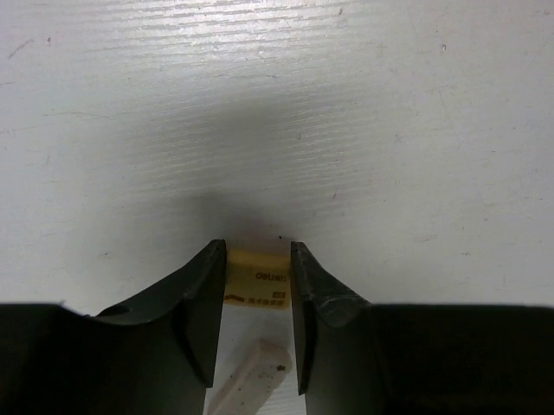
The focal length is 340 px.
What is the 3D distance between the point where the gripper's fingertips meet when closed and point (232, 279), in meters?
0.017

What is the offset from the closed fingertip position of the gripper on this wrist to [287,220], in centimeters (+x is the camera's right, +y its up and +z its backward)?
(1.3, 1.3, 0.0)

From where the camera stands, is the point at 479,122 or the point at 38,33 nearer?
the point at 38,33

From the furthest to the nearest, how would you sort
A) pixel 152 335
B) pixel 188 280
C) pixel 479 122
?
pixel 479 122
pixel 188 280
pixel 152 335

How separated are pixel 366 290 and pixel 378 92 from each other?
93 millimetres

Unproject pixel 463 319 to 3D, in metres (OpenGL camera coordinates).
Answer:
(0.019, -0.011, -0.033)

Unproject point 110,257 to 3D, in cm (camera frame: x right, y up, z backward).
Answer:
(-7.0, -2.0, -14.8)

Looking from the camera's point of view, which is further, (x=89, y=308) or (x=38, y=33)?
(x=89, y=308)

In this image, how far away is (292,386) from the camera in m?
0.186

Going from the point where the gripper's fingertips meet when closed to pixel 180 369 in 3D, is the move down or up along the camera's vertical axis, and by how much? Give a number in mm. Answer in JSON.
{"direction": "down", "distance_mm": 21}

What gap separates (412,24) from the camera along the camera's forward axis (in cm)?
12.6

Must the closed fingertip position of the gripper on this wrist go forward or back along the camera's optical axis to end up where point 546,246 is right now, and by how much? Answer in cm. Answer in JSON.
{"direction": "forward", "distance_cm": 2.0}

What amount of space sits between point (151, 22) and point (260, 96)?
46 mm

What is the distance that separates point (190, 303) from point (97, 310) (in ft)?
0.304

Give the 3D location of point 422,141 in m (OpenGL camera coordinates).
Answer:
(0.064, 0.029, -0.143)

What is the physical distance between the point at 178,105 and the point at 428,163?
10.7cm

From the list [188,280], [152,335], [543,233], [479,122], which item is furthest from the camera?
[543,233]

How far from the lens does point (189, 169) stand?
137mm

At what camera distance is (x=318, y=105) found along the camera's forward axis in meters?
0.133

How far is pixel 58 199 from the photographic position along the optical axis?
0.448ft

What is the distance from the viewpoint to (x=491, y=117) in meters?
0.142

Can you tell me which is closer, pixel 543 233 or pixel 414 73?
pixel 414 73

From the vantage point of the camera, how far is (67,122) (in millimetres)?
126

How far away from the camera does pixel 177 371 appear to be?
3.08 inches

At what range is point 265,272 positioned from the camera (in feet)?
0.471

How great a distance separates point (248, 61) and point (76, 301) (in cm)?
12.9

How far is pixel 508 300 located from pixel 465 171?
0.083 m
